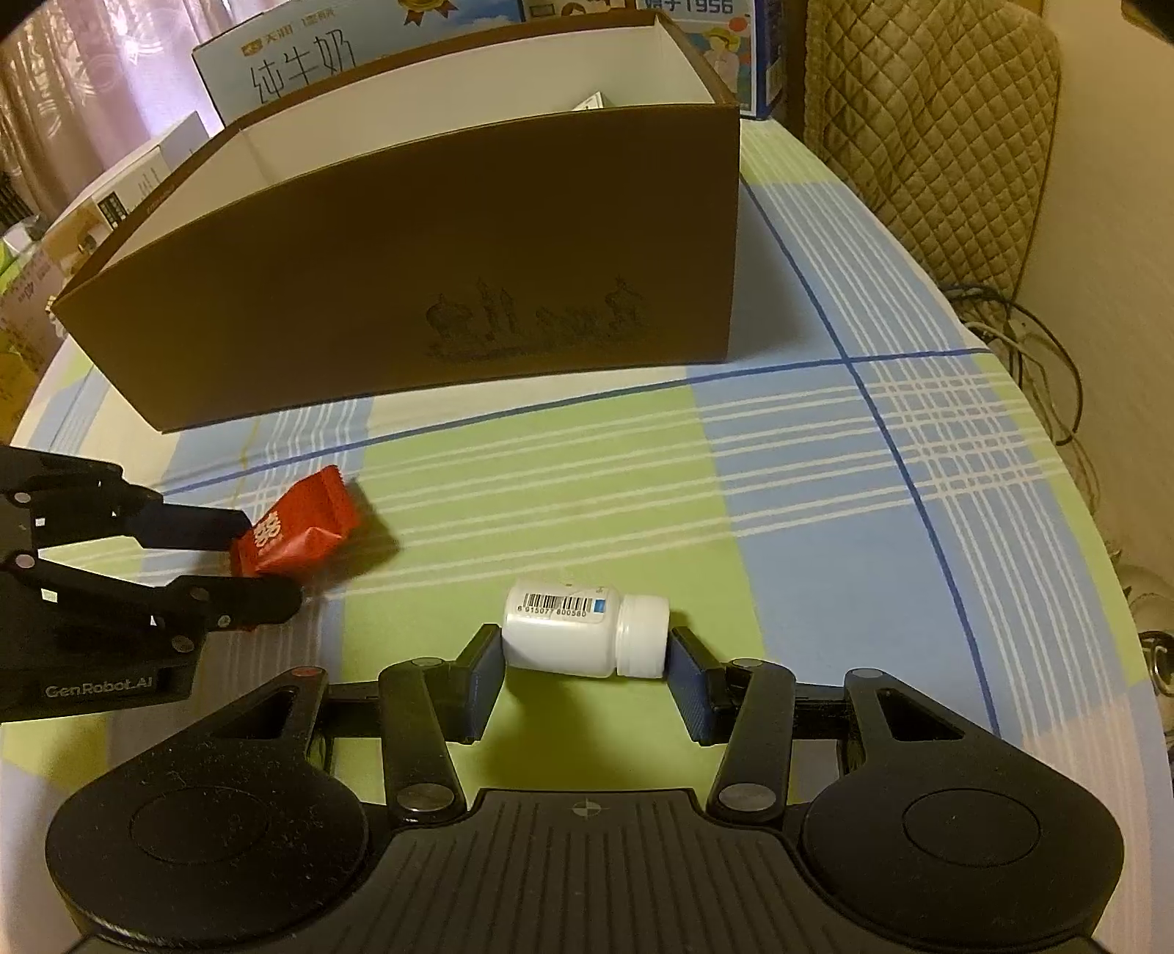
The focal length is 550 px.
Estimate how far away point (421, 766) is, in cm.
6.4
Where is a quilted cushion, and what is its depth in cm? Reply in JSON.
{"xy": [931, 100], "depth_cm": 39.9}
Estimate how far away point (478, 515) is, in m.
0.208
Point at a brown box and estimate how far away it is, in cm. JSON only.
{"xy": [417, 220], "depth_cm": 16.7}
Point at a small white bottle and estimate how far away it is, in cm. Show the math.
Pixel: (556, 627)
Opposite edges: (502, 622), (666, 638)
Size in the image = √((666 − 502)² + (638 − 622)²) = 165 px
True size ≈ 4.2 cm
Distance = focal length × true size ÷ size in the image = 550 × 4.2 ÷ 165 = 14.0 cm
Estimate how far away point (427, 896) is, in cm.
4.1
